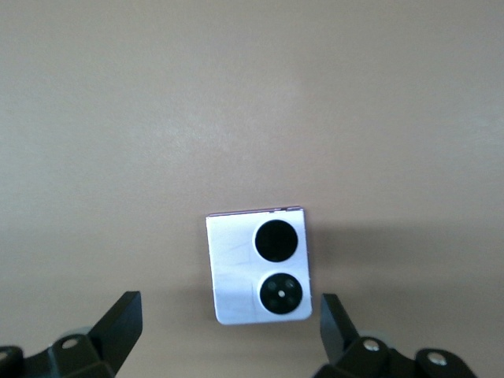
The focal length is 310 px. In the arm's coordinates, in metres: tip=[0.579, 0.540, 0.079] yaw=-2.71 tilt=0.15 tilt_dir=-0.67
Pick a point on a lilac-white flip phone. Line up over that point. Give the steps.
Lilac-white flip phone: pixel (257, 265)
Going straight down, the gripper lands at: (244, 272)
Gap right in the image ≈ 0.010 m
Gap up in the image ≈ 0.005 m
Image right, in the arm's axes = (cos(yaw), sin(yaw)) = (cos(-2.71), sin(-2.71)) = (-0.908, -0.418)
Image up, in the arm's axes = (-sin(yaw), cos(yaw)) = (0.418, -0.908)
Move = gap right * image right + gap up * image up = 0.010 * (-0.908, -0.418) + 0.005 * (0.418, -0.908) = (-0.007, -0.009) m
Goal = tip + move = (0.579, 0.540) + (-0.007, -0.009) = (0.572, 0.531) m
Length of the move = sqrt((-0.007)^2 + (-0.009)^2) = 0.011 m
Lined up to begin with (within 0.02 m)? 0.011 < 0.02, so yes
